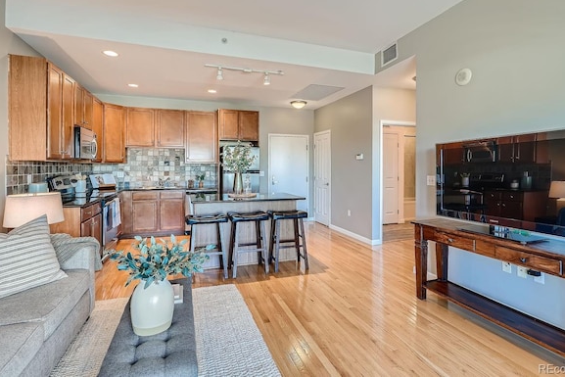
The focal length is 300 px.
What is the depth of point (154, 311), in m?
1.55
